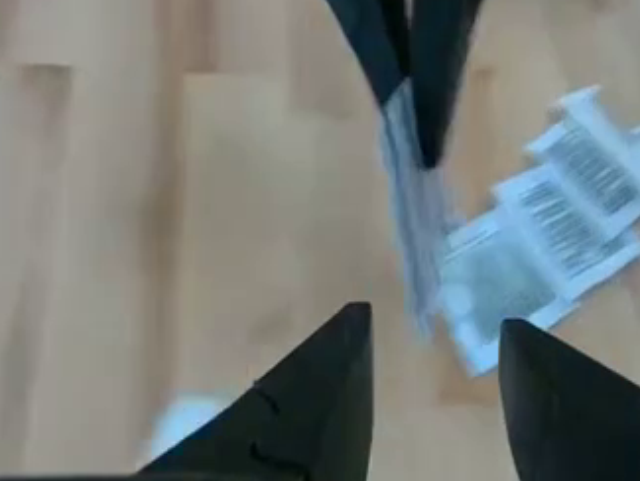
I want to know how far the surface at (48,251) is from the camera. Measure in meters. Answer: approximately 0.223 meters
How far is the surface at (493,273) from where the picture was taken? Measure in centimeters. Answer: approximately 24.0 centimeters
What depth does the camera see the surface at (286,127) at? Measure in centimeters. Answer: approximately 26.1 centimeters
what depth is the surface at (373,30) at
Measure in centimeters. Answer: approximately 15.7 centimeters
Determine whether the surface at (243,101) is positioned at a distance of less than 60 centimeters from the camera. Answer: yes
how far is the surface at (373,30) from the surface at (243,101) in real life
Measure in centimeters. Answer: approximately 11.6 centimeters
